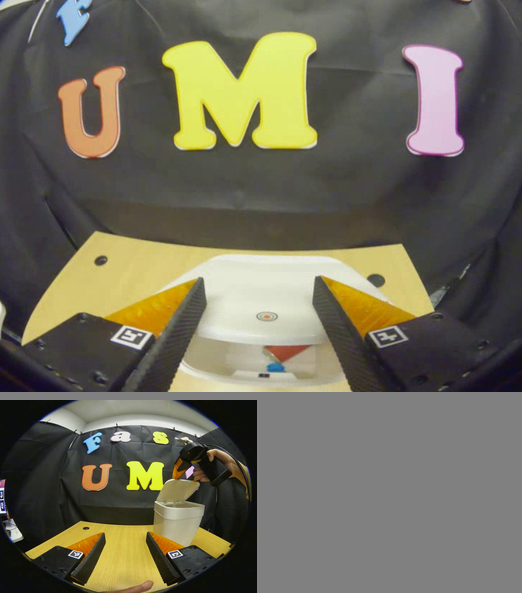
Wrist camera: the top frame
| the spot at pixel (127, 118) distance to camera | 50.8 centimetres |
| depth reading for the spot at pixel (189, 17) | 35.8 centimetres |
| distance camera to the spot at pixel (277, 135) | 49.5 centimetres |
| the spot at pixel (251, 179) distance to camera | 56.1 centimetres |
| nearer to lens (the spot at pixel (209, 164) / the spot at pixel (417, 141)) | The spot at pixel (417, 141) |
| depth reading for the spot at pixel (189, 156) | 54.9 centimetres |
| distance between the spot at pixel (277, 135) and the spot at pixel (209, 164) | 18.5 centimetres |
